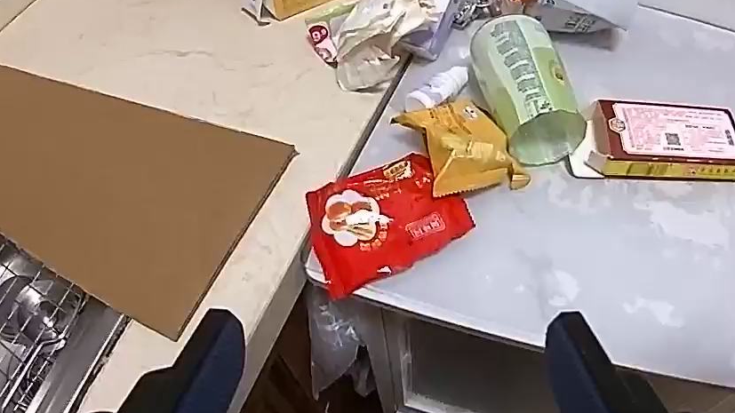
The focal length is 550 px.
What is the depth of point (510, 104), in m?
0.379
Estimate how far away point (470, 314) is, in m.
0.317
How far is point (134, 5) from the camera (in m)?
0.593
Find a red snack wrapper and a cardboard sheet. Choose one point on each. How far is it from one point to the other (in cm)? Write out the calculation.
Red snack wrapper: pixel (386, 225), depth: about 34.8 cm
Cardboard sheet: pixel (92, 189), depth: about 39.2 cm
Difference across the image: about 23.9 cm
Depth difference = 39.2 - 34.8 = 4.4 cm
Total distance = sqrt(difference across the image^2 + depth difference^2) = sqrt(23.9^2 + 4.4^2) = 24.3 cm
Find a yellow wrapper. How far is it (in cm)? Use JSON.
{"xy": [461, 145], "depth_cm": 36.3}
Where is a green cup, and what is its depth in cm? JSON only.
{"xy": [523, 83], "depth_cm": 37.6}
